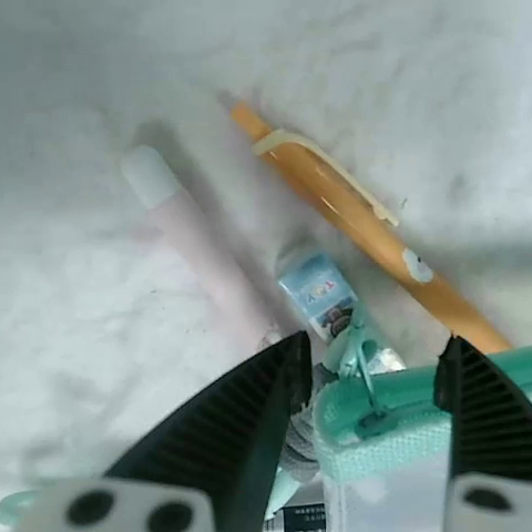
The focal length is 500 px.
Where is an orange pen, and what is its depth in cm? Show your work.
Pixel: (360, 228)
Edge pixels: (356, 244), (387, 209)
Size in pixels = √((387 − 356)² + (244 − 209)²) = 47 px
Real size ≈ 1.5 cm
Depth = focal length × real size / size in pixels = 500 × 1.5 / 47 = 16.0 cm
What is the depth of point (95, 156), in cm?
14.1
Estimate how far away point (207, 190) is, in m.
0.150
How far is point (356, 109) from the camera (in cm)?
15.5
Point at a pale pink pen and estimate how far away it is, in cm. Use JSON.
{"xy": [197, 254], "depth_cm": 14.7}
